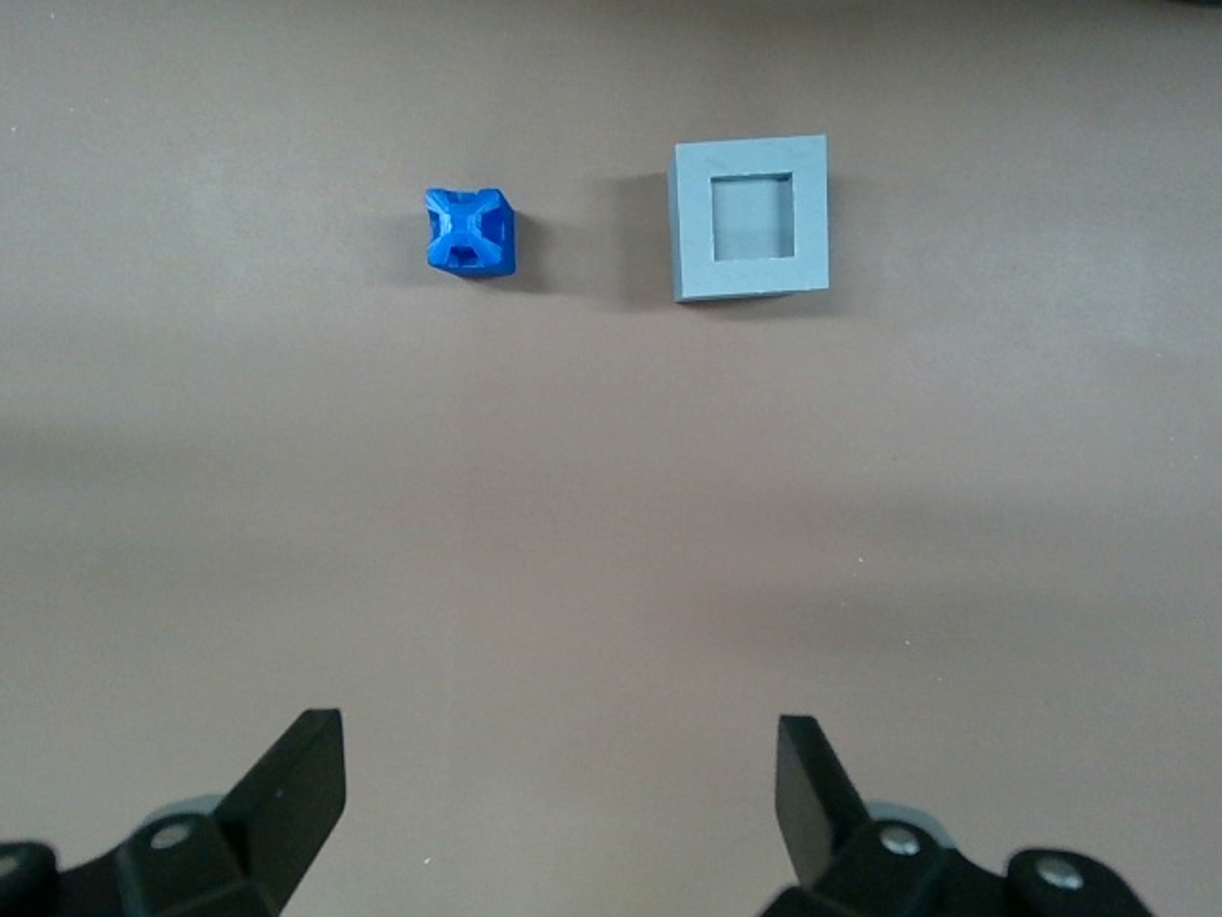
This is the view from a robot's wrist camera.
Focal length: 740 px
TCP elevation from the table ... 0.395 m
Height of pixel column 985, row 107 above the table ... 0.000 m
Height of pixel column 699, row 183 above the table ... 0.070 m
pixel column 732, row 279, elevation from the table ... 0.062 m
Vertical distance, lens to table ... 0.539 m
